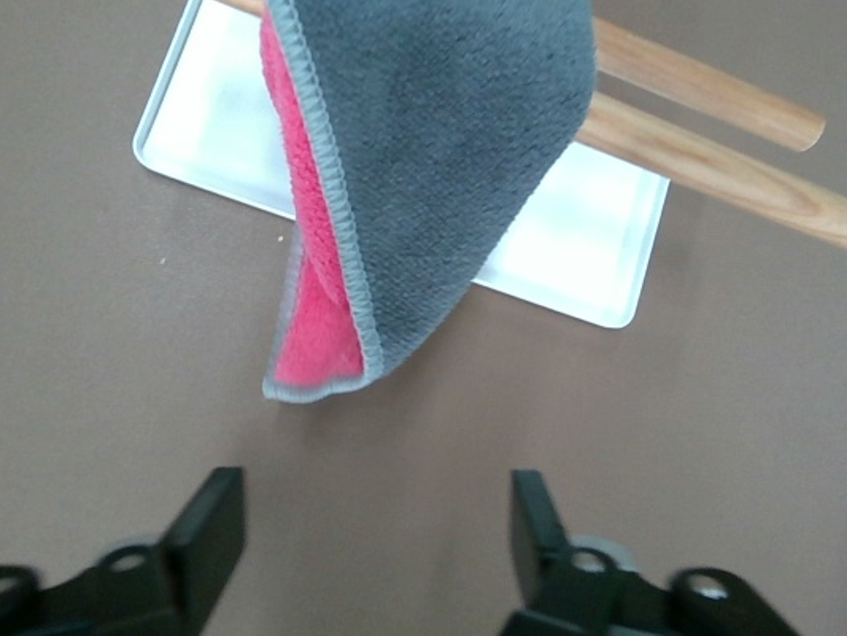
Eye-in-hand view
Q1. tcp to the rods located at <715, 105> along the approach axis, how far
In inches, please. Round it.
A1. Still 2 inches.

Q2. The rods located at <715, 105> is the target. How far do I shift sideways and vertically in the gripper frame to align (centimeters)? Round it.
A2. It's 11 centimeters to the right and 11 centimeters up in the gripper's frame.

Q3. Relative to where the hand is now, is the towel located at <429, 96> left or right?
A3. Looks like right.

